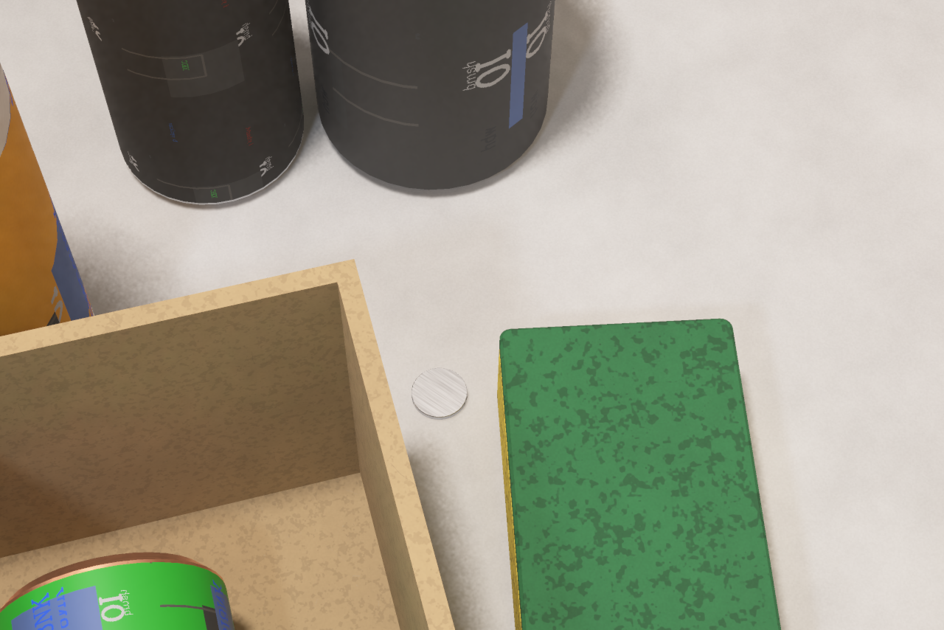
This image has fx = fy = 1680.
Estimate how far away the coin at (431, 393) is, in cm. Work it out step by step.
True size ≈ 1.8 cm
Edges: (411, 393), (467, 393)
Size in pixels = 467 − 411 = 56 px
Distance from the camera = focal length × true size / size in pixels = 1680 × 1.8 / 56 = 54.0 cm
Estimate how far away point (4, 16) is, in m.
0.63
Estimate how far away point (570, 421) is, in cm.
50.3
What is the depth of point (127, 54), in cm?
51.8
